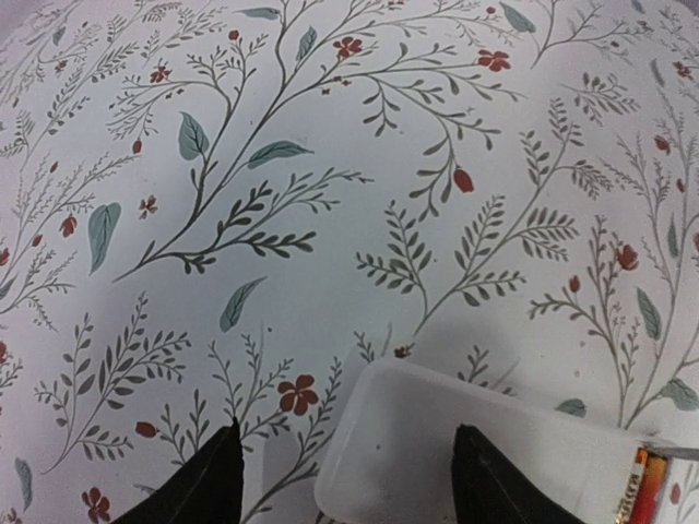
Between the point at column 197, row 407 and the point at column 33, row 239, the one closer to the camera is the point at column 197, row 407.
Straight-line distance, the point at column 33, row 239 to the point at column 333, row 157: 6 in.
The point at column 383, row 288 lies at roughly 5 in from the camera.
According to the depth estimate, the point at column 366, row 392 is 5 in from the camera.
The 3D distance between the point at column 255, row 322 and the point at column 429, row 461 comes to 3 in.
